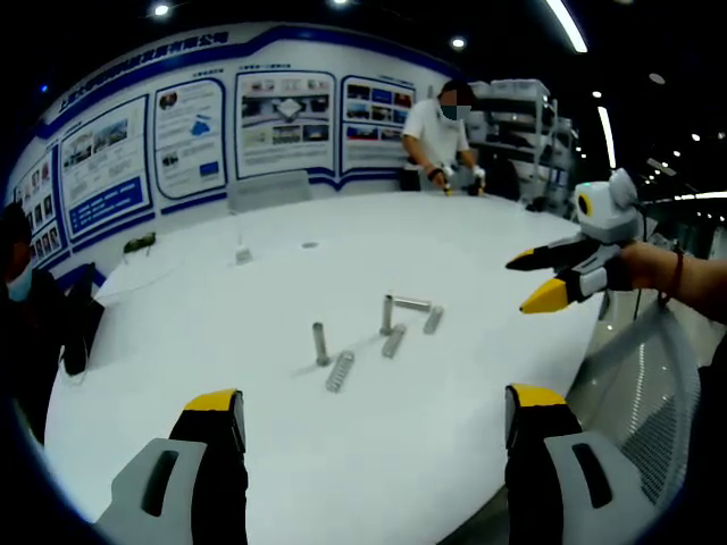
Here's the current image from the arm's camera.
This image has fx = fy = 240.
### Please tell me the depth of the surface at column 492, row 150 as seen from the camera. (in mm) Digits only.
2291

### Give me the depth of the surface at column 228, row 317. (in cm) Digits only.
33.7

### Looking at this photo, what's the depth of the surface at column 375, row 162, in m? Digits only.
2.450

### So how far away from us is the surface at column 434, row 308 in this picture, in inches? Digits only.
14.2

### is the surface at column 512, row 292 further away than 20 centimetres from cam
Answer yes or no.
yes

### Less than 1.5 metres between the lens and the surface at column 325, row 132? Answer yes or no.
no

